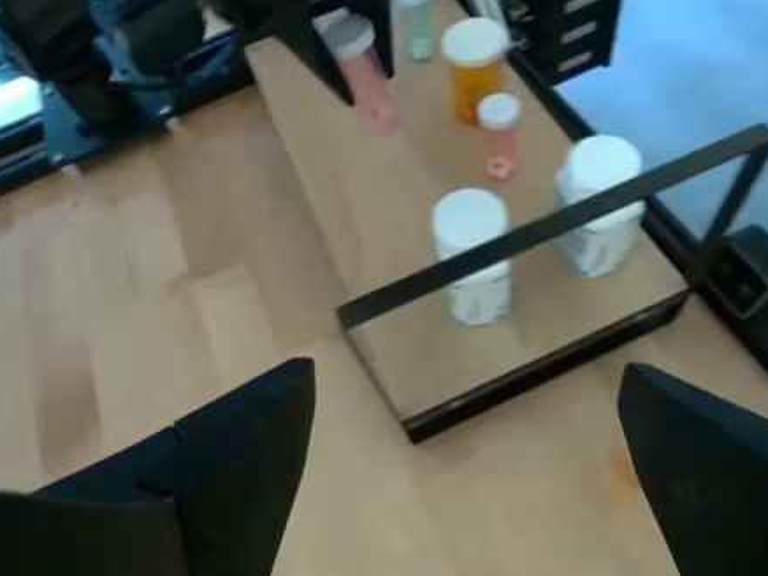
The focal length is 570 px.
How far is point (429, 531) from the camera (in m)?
0.349
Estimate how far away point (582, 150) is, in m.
0.313
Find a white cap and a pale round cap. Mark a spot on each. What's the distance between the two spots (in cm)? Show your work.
White cap: at (477, 39), depth ≈ 40.0 cm
Pale round cap: at (348, 36), depth ≈ 27.5 cm
Offset in the image plane ≈ 9.2 cm
Depth offset = 40.0 - 27.5 = 12.5 cm
Total distance = √(offset in the image plane² + depth offset²) = √(9.2² + 12.5²) = 15.5 cm
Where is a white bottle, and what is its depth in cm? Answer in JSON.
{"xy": [601, 162], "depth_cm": 30.7}
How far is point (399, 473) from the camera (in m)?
0.370
